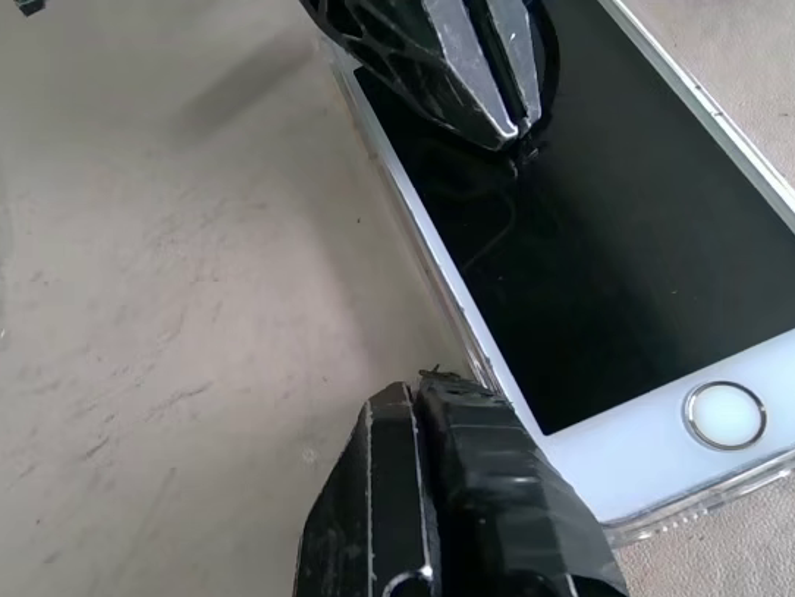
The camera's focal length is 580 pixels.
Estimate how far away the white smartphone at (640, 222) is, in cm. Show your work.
True size ≈ 5.8 cm
Edge pixels: (450, 313), (767, 163)
Apparent size = √((767 - 450)² + (313 - 163)²) = 351 px
Distance = focal length × true size / apparent size = 580 × 5.8 / 351 = 9.6 cm
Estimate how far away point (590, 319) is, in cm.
9.1
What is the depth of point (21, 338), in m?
0.125
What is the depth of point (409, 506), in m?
0.062
